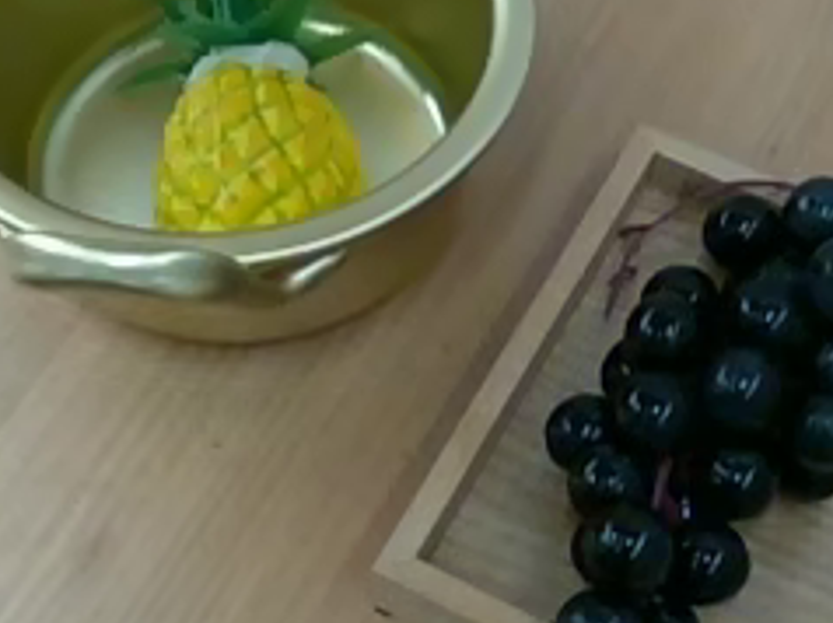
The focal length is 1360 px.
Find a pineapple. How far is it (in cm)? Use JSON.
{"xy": [260, 152], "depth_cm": 34.7}
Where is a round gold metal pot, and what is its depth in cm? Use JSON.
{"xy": [12, 61], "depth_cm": 38.7}
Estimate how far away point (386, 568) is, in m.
0.333
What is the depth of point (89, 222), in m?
0.314
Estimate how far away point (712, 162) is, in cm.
39.4
